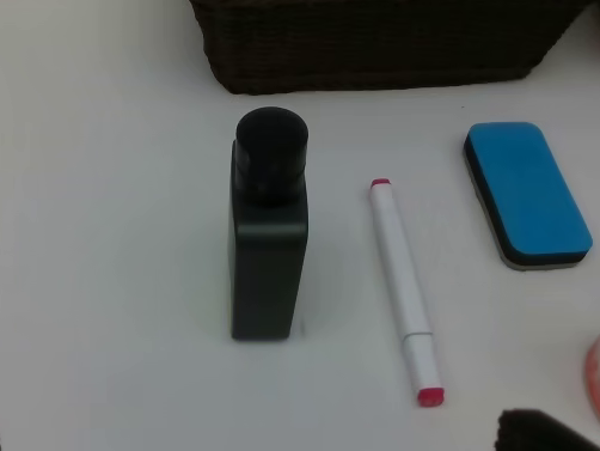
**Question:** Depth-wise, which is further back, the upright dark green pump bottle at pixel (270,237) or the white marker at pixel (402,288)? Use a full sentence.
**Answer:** As for the upright dark green pump bottle at pixel (270,237) and the white marker at pixel (402,288), the farther away is the white marker.

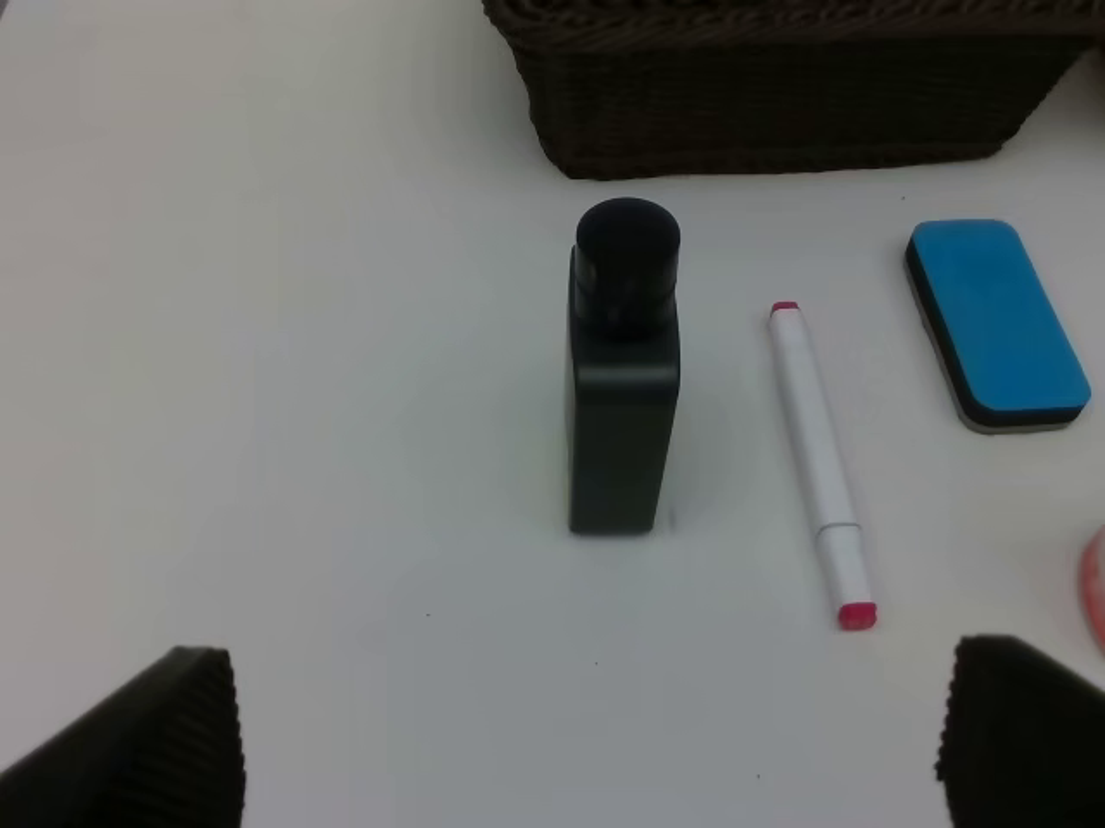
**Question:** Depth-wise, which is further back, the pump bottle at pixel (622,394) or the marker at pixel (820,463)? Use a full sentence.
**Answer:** As for the pump bottle at pixel (622,394) and the marker at pixel (820,463), the farther away is the marker.

